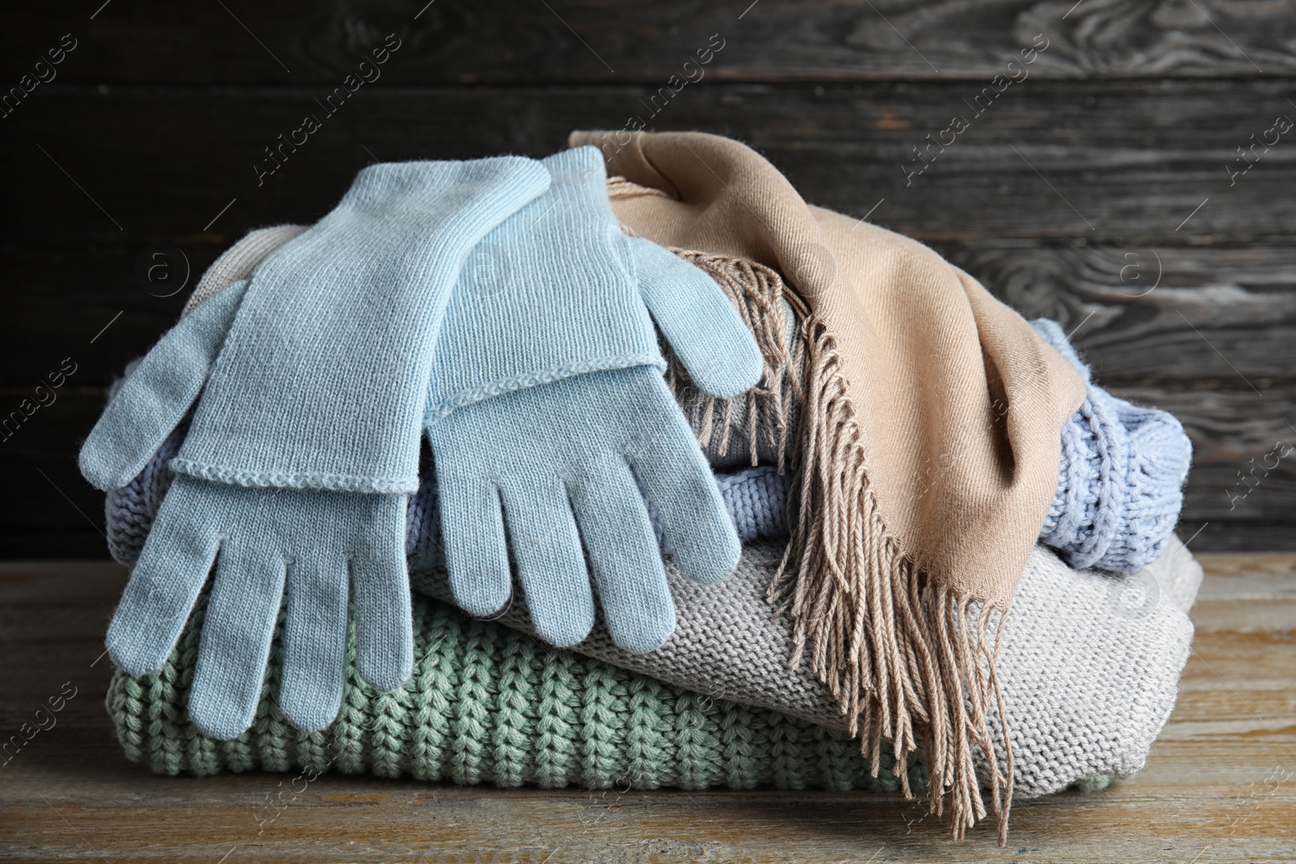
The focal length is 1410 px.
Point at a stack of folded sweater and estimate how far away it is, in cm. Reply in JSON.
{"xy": [564, 446], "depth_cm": 52.4}
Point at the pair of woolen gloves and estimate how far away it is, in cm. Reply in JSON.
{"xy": [406, 364], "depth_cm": 51.5}
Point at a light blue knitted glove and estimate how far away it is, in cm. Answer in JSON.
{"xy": [298, 444], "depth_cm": 51.9}
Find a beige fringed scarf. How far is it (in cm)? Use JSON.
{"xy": [885, 453], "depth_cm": 54.8}
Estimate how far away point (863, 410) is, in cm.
54.4
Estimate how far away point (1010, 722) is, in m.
0.526
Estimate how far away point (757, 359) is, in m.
0.530
